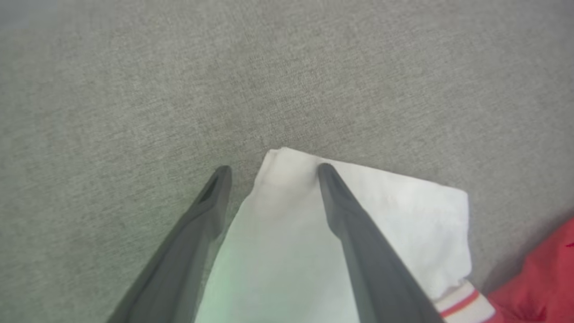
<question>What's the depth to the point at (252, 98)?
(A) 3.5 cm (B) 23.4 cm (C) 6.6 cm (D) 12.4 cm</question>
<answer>D</answer>
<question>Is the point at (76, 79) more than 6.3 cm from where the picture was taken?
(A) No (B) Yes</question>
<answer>B</answer>
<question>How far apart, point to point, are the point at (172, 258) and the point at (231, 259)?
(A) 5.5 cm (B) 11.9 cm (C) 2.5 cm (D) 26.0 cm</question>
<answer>A</answer>
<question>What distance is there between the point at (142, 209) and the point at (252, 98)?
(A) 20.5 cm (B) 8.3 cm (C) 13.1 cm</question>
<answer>B</answer>
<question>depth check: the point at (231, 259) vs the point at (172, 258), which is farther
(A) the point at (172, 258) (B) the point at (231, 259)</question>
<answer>B</answer>
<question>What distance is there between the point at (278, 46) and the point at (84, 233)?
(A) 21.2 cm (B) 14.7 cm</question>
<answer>B</answer>
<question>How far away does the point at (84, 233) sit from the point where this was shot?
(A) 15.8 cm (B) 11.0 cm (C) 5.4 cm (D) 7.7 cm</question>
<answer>B</answer>
